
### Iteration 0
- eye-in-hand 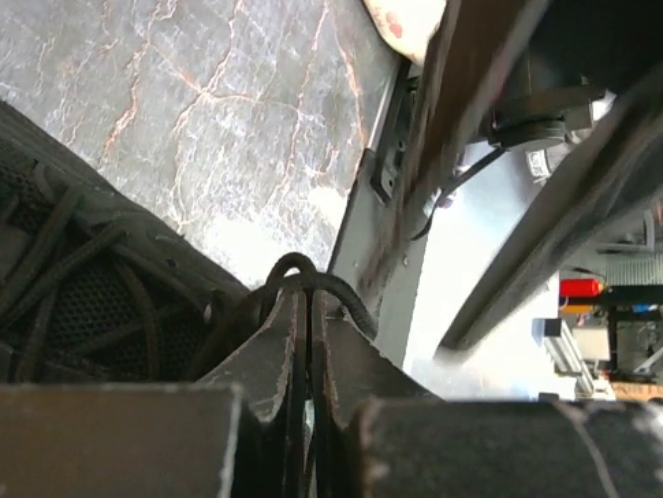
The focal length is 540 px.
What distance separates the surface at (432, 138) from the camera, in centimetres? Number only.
10.3

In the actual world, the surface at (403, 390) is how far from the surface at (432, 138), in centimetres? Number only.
4.9


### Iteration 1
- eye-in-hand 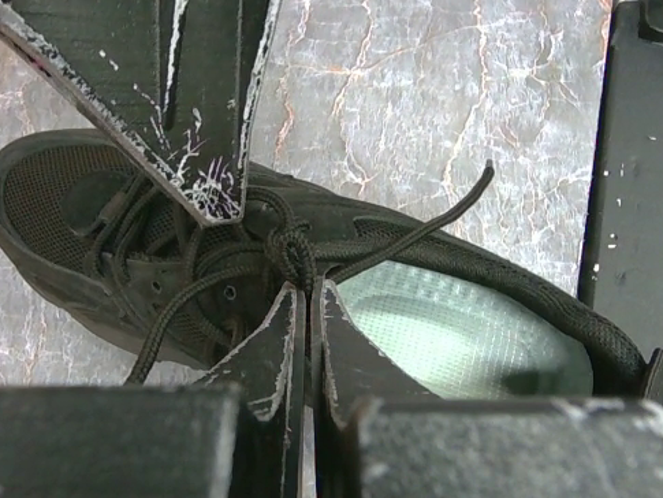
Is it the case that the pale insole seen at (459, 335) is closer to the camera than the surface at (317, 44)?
Yes

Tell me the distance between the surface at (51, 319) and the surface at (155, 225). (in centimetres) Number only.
11.4

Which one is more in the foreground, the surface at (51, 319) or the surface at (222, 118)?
surface at (222, 118)

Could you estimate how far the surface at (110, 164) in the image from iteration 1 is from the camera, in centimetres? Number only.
21.4

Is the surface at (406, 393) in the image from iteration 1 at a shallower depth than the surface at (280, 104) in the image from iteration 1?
Yes

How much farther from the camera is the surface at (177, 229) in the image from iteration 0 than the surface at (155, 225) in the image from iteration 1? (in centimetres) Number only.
6.0

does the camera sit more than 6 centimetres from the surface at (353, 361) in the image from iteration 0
Yes

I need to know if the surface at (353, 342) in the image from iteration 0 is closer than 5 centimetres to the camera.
No

